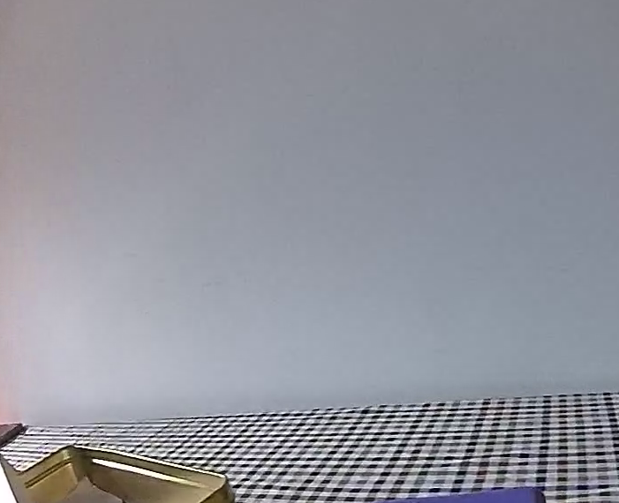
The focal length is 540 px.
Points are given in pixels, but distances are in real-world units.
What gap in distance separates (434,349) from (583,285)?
14.5 cm

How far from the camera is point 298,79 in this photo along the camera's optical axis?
49.7cm

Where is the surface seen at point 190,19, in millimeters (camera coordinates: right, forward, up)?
(-138, 536, 251)

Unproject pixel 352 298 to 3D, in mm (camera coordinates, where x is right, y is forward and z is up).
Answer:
(40, 495, -43)

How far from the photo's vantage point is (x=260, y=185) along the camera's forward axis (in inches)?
20.44

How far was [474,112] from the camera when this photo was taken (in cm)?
44.2

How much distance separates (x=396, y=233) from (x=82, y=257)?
0.376 meters

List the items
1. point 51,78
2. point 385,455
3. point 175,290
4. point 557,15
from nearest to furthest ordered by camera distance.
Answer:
1. point 385,455
2. point 557,15
3. point 175,290
4. point 51,78

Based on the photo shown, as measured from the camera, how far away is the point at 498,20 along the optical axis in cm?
42.8

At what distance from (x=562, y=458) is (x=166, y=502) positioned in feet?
0.876

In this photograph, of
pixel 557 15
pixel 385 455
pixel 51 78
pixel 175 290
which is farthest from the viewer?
pixel 51 78

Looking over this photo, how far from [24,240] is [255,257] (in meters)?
0.354

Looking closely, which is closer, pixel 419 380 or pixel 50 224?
pixel 419 380

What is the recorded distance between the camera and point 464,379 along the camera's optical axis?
0.462 meters

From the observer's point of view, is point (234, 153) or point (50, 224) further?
point (50, 224)

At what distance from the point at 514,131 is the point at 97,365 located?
0.522 meters

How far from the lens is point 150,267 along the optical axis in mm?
576

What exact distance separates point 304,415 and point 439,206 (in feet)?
0.745

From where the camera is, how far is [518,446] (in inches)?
13.56

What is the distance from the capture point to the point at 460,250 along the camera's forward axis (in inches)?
17.92

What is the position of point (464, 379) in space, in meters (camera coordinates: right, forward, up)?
(0.139, 0.462, -0.114)

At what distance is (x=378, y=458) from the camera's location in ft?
1.215

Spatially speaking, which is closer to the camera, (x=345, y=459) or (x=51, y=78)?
(x=345, y=459)
